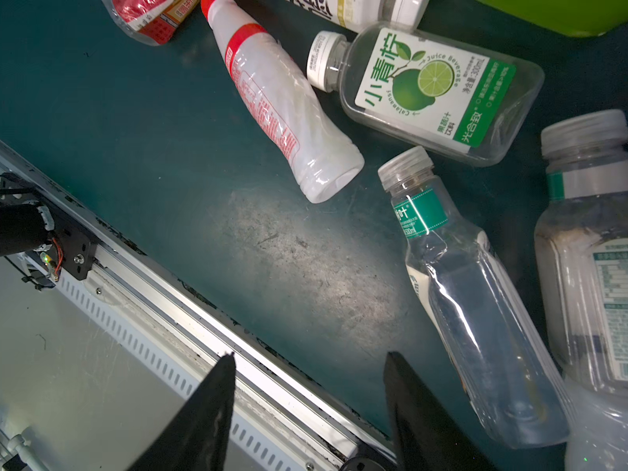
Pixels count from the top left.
From the camera's view, which side of the white red-labelled bottle at (277, 106) should I push, left or right, to slide it away from the aluminium rail at (172, 294)? Answer: left
When painting this scene from back to front, would the aluminium rail at (172, 294) be painted before the white red-labelled bottle at (277, 106)? Answer: yes
Suppose a light puff of air blows the white red-labelled bottle at (277, 106) slightly toward the camera's right. Do the white red-labelled bottle at (277, 106) and the lime-label bottle at (435, 90) end up further apart or closer together? Answer: closer together
If the photo were rotated 180 degrees, would the aluminium rail at (172, 294) be to the left or right of the lime-label bottle at (435, 90)? Answer: right
In image coordinates where y increases downward, which object has the smaller y value: the white red-labelled bottle at (277, 106) or the aluminium rail at (172, 294)? Answer: the white red-labelled bottle
